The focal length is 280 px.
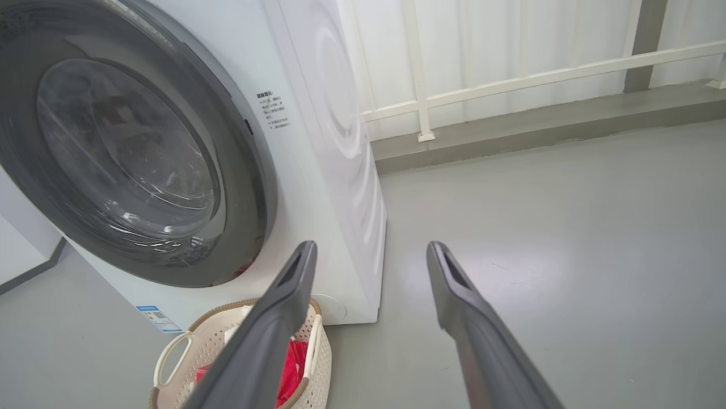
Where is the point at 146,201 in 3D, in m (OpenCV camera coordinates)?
(-0.424, -0.051, 0.546)

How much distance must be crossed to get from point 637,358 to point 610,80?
1.280 meters

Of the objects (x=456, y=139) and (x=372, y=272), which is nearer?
(x=372, y=272)

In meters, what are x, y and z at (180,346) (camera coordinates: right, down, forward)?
(-0.513, 0.338, 0.786)

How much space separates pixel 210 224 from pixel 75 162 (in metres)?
0.274

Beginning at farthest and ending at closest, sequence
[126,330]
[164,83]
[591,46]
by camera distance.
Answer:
1. [591,46]
2. [126,330]
3. [164,83]

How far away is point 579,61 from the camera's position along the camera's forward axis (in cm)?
112.9

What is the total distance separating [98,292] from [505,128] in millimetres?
1852

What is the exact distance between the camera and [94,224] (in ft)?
1.701

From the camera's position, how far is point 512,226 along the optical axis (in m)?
0.806

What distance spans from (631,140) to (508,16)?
26.43 inches

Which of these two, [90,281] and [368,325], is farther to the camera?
[90,281]

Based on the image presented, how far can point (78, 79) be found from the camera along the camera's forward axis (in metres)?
0.385

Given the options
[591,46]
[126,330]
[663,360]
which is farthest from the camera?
[591,46]

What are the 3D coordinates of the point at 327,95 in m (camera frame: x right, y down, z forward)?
(-0.057, -0.228, 0.480)

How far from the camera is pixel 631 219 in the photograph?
27.63 inches

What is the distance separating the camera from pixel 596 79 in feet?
3.862

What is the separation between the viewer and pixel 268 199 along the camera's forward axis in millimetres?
409

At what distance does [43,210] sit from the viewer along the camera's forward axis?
48.8 centimetres

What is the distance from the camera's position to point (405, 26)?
1.125 m

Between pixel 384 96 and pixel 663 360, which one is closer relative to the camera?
pixel 663 360

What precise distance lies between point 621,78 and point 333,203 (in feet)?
4.930

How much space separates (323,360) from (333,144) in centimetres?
38.8
